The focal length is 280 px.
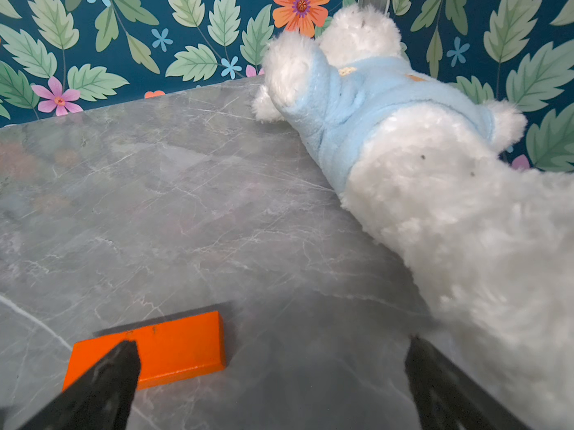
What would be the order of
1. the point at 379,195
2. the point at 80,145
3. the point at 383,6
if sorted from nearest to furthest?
the point at 379,195 → the point at 80,145 → the point at 383,6

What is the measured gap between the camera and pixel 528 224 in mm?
99

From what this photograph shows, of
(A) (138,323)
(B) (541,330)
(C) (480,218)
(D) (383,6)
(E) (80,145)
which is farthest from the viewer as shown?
(D) (383,6)

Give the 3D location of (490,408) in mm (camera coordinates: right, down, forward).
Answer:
(47, 42, 72)

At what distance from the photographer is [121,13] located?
30.7cm

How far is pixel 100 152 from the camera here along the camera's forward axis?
11.91 inches

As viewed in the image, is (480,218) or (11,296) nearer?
(480,218)

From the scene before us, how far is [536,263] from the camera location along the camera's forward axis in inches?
3.63

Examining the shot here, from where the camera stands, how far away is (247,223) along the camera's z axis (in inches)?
9.32

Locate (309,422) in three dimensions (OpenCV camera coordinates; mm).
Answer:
(11, 103, 155)

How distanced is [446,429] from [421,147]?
0.359 feet

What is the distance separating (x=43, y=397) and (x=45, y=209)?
0.542 feet

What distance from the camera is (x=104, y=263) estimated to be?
0.212 metres

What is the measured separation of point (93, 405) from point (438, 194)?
0.143m

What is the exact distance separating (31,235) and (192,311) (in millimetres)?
174

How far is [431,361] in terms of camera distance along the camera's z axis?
8.9cm

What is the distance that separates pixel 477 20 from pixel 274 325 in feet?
1.117

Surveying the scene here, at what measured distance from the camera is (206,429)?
0.152 metres

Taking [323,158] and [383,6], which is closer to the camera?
[323,158]

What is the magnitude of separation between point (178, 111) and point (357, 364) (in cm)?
33.9

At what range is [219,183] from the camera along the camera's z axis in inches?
10.54

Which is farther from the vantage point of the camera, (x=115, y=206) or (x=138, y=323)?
(x=115, y=206)

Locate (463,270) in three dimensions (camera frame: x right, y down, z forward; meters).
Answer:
(0.062, 0.018, 0.105)
